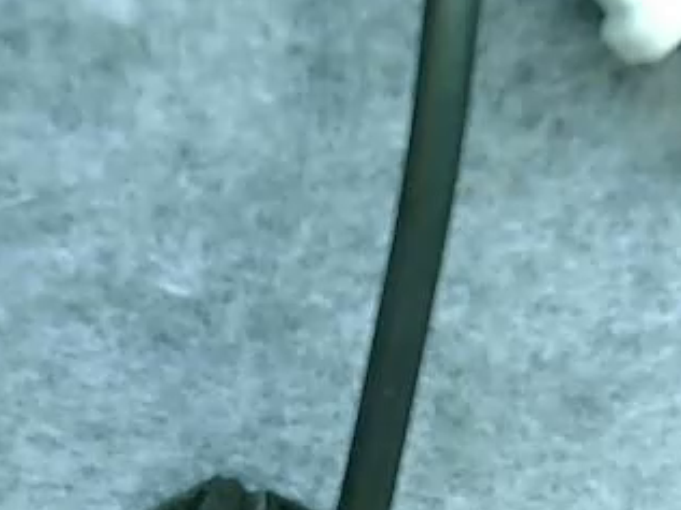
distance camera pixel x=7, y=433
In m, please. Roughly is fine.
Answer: 0.11
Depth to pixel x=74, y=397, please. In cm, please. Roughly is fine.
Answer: 11
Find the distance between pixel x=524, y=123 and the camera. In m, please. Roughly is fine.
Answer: 0.10
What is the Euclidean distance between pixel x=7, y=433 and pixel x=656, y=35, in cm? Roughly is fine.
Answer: 8
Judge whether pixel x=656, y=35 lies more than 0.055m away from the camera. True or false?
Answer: true
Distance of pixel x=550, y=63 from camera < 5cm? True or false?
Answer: false
